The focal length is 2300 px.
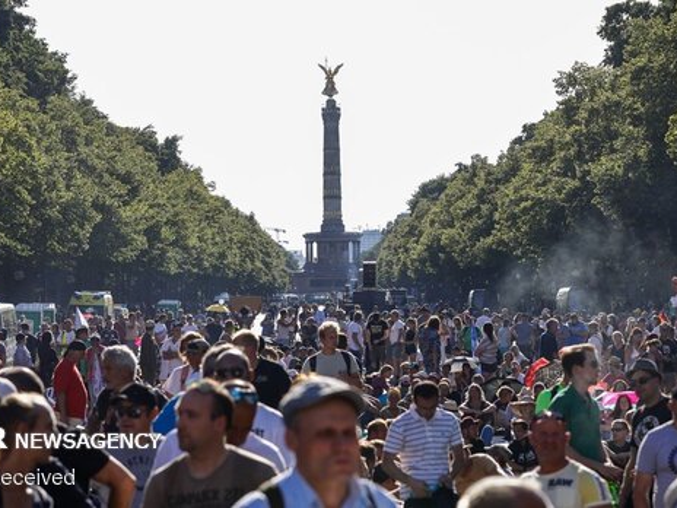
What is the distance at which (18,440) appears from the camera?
9134 millimetres

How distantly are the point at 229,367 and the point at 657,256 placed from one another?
59189 millimetres

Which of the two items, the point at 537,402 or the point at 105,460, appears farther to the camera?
the point at 537,402

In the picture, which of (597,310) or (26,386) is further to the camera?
(597,310)

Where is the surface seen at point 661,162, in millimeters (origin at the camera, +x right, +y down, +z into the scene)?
(9166, -2586, 65182)

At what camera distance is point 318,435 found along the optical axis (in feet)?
22.3

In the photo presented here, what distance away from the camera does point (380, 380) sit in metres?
28.8

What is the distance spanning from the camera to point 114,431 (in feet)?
44.0

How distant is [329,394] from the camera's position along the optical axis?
6848 millimetres

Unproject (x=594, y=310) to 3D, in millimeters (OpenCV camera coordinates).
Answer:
(8891, 1951, 79807)

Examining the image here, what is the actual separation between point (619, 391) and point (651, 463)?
12.2 metres

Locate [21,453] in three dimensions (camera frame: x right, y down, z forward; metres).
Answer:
(-1.26, 0.79, 9.15)

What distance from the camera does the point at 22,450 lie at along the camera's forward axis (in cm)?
916

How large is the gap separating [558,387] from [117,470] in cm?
655

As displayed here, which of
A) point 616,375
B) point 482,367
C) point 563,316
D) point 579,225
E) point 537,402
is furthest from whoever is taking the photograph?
point 579,225

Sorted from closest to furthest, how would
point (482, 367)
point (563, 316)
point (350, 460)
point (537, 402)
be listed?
point (350, 460), point (537, 402), point (482, 367), point (563, 316)

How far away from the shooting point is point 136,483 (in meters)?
11.0

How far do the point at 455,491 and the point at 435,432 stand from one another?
41cm

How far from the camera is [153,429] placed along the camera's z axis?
11977 mm

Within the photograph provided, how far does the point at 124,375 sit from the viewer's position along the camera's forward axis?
13.4 metres

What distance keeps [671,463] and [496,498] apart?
6602 millimetres

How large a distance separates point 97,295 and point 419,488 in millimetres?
63280
